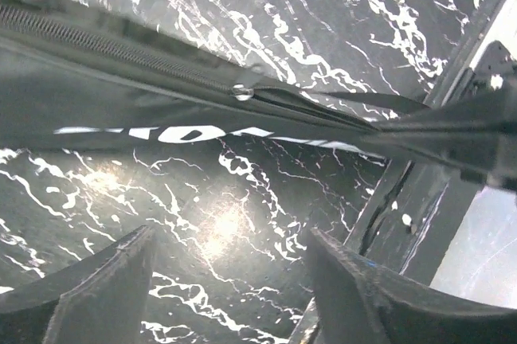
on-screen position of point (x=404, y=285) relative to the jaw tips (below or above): below
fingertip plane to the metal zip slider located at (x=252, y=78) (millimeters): 113
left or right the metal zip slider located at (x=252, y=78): right
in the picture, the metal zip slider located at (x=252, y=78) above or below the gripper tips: above
